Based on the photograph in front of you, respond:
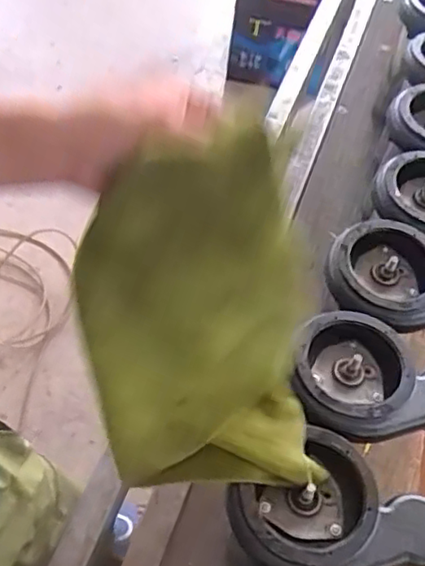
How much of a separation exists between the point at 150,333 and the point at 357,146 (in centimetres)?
65.1

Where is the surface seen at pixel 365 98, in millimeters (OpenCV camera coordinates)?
(270, -323, 1083)

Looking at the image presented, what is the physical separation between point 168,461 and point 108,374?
0.092 metres

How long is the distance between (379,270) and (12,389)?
1.211m

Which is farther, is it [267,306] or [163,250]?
[267,306]

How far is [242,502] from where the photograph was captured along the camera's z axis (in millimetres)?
452

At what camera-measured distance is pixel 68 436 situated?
1566 millimetres

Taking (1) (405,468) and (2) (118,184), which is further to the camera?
(1) (405,468)

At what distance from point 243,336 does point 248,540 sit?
0.501 ft

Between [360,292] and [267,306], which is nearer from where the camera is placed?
[267,306]

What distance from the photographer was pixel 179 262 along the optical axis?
0.391 meters

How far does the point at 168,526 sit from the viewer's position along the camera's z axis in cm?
60.7

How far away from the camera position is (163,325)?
0.424 meters

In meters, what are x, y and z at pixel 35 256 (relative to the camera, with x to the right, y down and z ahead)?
(-0.531, -0.077, 1.799)

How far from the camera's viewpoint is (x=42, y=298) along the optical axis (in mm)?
1700

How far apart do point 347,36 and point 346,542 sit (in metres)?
1.360

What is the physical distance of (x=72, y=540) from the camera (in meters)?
0.586

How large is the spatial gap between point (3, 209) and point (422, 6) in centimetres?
133.2

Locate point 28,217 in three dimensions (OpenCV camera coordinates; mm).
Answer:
(-558, -196, 1824)

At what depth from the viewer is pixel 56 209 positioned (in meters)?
1.800

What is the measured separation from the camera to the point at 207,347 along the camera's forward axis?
0.445m

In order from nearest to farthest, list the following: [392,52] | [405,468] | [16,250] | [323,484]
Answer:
[323,484] < [405,468] < [392,52] < [16,250]

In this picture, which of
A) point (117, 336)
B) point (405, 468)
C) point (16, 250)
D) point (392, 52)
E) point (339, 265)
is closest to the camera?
point (117, 336)
